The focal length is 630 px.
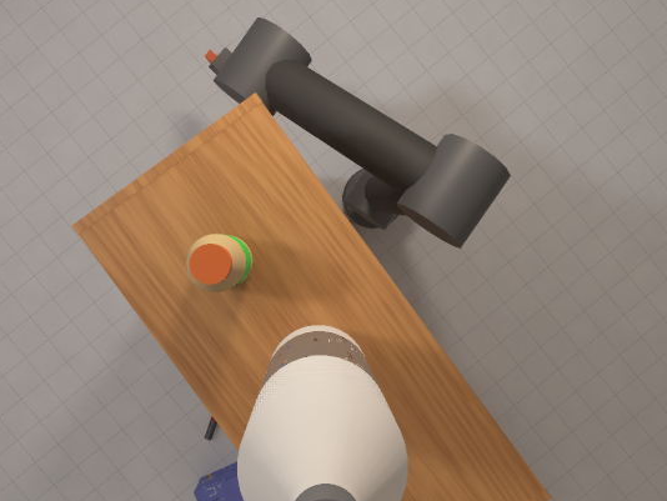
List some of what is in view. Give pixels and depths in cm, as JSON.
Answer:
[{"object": "bottle", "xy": [219, 262], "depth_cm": 46.3}]

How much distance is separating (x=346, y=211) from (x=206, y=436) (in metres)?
0.494

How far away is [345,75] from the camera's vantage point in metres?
1.199

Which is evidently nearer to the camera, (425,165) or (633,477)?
(425,165)

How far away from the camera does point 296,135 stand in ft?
3.927

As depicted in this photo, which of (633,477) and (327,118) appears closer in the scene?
(327,118)

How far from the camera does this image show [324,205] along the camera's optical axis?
1.830 ft

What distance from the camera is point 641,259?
1.221m

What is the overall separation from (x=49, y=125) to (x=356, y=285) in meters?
0.875

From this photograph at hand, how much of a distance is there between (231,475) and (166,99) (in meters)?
0.701

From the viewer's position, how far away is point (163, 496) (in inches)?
46.97

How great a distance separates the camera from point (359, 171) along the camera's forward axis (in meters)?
1.168

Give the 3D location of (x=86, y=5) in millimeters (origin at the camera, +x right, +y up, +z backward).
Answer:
(-465, 462, -1182)

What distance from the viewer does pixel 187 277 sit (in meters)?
0.554

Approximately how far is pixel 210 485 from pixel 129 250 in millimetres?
707

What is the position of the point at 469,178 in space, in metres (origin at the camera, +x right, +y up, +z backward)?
(0.142, 0.076, -0.664)

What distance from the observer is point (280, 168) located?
556mm
